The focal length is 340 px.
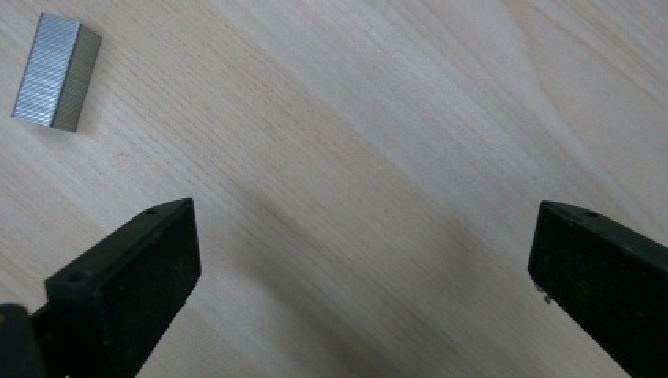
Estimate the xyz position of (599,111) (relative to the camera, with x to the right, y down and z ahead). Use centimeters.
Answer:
(9.0, -2.6, 11.5)

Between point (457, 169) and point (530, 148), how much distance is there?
1.01 inches

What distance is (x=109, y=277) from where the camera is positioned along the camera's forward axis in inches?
2.13

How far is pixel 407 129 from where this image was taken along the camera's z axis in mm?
115

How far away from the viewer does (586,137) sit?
0.115 meters

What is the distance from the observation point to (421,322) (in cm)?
11.5

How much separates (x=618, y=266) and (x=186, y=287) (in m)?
0.091

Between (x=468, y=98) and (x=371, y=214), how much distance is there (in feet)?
0.169

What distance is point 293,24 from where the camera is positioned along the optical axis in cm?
11.5

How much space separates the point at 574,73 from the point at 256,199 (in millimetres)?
116

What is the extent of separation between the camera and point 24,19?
0.115 meters

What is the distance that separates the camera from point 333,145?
11.5 centimetres

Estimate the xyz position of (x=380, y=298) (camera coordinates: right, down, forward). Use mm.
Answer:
(16, 37, 115)

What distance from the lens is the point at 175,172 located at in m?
0.115
